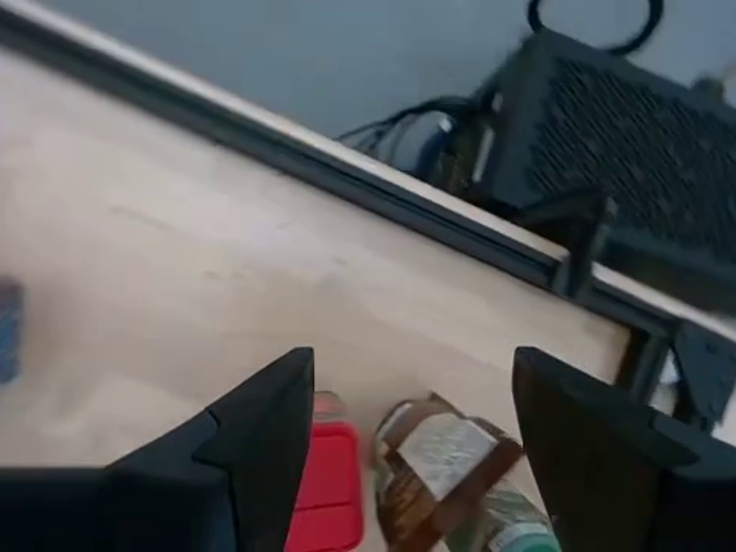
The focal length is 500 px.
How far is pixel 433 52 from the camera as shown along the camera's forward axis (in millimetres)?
1222

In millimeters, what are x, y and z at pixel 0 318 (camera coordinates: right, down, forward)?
(-206, 24, 273)

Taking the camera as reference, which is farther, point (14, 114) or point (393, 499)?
point (14, 114)

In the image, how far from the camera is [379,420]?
33.3 cm

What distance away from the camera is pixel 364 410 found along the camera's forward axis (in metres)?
0.33

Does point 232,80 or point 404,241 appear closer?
point 404,241

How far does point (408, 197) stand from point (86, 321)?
21.4 centimetres

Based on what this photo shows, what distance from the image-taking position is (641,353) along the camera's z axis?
1.145 ft

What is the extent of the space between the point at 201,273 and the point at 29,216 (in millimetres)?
106

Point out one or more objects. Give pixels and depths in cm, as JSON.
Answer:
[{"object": "red box", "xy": [319, 491], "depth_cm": 24.5}]

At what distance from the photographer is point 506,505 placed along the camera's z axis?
0.27 meters

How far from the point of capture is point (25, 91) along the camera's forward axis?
0.967 feet

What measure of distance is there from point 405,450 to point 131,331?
18.2 centimetres

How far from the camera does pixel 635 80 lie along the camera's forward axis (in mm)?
667

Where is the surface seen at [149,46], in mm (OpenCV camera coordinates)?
(-491, -514, 1103)

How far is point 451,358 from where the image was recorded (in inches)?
13.41

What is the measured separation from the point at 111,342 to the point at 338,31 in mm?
1078
